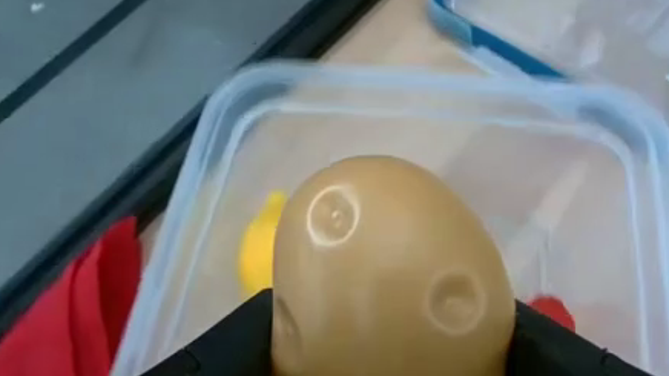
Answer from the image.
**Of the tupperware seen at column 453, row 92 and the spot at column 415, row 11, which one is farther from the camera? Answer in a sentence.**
Between the spot at column 415, row 11 and the tupperware seen at column 453, row 92, the object deeper in the scene is the spot at column 415, row 11.

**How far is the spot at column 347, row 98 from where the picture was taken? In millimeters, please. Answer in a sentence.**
In camera coordinates, the spot at column 347, row 98 has a depth of 203 mm.

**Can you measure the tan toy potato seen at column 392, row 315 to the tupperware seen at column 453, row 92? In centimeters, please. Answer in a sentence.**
The tan toy potato seen at column 392, row 315 and the tupperware seen at column 453, row 92 are 13.6 cm apart.

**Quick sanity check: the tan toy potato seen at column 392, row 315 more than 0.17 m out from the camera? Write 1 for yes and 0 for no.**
0

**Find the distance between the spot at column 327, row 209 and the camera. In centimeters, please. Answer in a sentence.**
Looking through the camera, the spot at column 327, row 209 is about 8.1 cm away.

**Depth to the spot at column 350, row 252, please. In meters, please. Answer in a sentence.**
The spot at column 350, row 252 lies at roughly 0.075 m from the camera.

